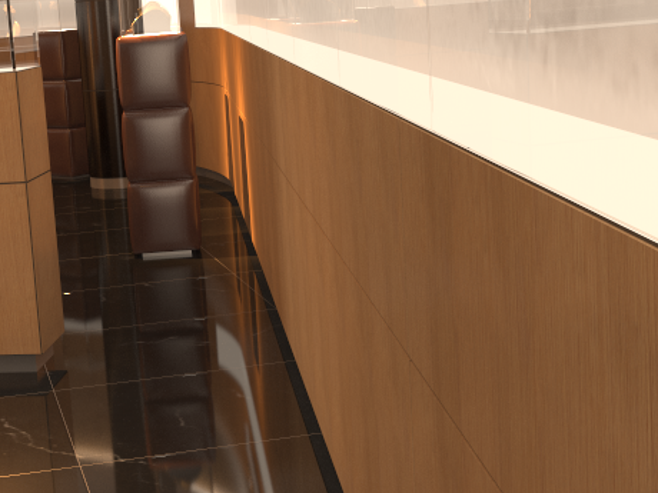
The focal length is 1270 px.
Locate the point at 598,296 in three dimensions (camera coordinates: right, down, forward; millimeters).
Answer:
(301, 56, 1484)

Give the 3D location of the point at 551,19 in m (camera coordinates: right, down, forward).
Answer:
(0.27, -0.28, 1.59)

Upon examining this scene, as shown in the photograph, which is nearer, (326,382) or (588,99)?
(588,99)

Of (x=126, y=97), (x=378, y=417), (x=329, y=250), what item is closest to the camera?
(x=378, y=417)

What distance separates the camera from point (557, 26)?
1565 millimetres

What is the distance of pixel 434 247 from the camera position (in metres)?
2.39

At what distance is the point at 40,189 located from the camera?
5988 millimetres

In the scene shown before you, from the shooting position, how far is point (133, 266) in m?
8.31

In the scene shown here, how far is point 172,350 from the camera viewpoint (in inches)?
247

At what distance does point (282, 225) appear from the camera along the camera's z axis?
584cm

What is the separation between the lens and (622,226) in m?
1.40

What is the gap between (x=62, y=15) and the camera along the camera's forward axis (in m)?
12.3

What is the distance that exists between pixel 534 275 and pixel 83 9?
1037cm

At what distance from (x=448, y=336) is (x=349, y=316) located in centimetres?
137

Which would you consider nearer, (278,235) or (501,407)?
(501,407)

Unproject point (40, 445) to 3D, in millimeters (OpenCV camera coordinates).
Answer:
(-1151, 799, 5011)

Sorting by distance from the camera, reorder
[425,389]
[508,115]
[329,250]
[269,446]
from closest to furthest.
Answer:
[508,115] → [425,389] → [329,250] → [269,446]

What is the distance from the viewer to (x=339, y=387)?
4073 mm

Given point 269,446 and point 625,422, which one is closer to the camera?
point 625,422

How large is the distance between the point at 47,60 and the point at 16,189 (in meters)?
6.94

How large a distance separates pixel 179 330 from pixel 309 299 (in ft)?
6.49

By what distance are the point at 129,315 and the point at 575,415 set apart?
5.61 metres

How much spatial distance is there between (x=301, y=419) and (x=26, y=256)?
62.3 inches
